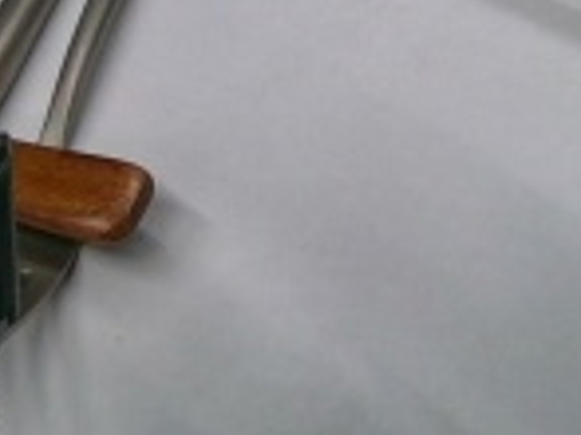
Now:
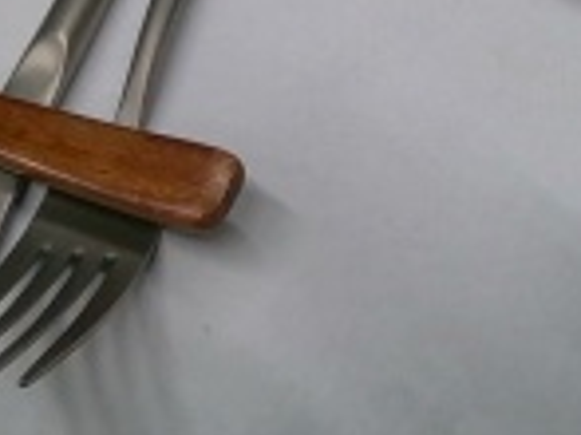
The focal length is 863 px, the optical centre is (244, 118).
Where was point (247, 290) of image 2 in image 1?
[161, 300]
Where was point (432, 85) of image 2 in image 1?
[353, 91]
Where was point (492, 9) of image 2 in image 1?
[415, 14]
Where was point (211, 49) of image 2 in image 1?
[139, 66]
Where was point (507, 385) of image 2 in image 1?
[412, 383]
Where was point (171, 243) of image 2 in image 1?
[89, 257]
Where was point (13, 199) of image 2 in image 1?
out of view
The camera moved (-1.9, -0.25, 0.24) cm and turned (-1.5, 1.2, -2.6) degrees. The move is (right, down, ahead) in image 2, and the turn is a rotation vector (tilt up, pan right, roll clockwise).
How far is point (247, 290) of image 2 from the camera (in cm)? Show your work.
Same point in image 1: (161, 300)
Lens distortion: small
With the camera's turn undone = (161, 300) rotated by (1.5, -1.2, 2.6) degrees = (136, 273)
Shift in x = 136 - 247 = -111 px
Pixels from centre = 136 - 244 = -108 px
Depth = (focal length * move right - pixels from centre * move ahead) / shift = (863 * (-1.9) - (-108) * 0.24) / (-111) = (-1639.7 - (-25.92)) / (-111) = -1613.78 / (-111) = 14.5 cm
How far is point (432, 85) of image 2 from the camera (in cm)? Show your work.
Same point in image 1: (353, 91)
Lens distortion: small
With the camera's turn undone = (353, 91) rotated by (1.5, -1.2, 2.6) degrees = (336, 73)
Shift in x = 336 - 432 = -96 px
Pixels from centre = 336 - 244 = 92 px
Depth = (focal length * move right - pixels from centre * move ahead) / shift = (863 * (-1.9) - 92 * 0.24) / (-96) = (-1639.7 - 22.08) / (-96) = -1661.78 / (-96) = 17.3 cm
